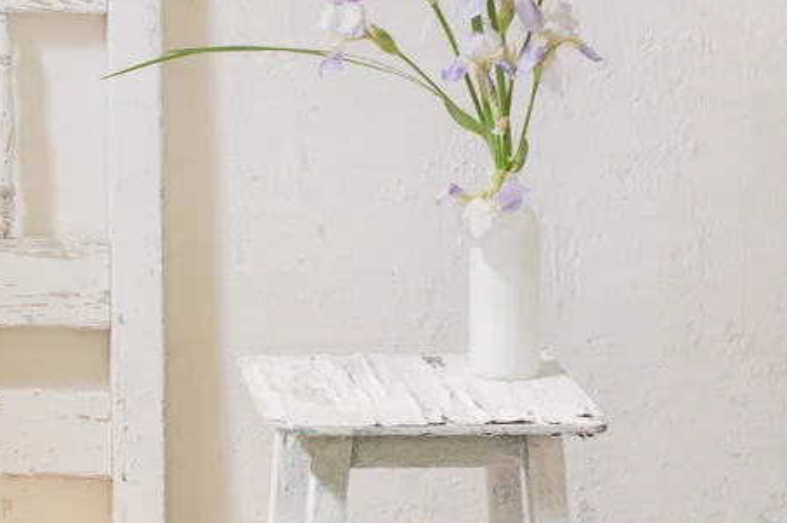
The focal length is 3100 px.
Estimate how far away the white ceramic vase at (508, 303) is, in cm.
324.2
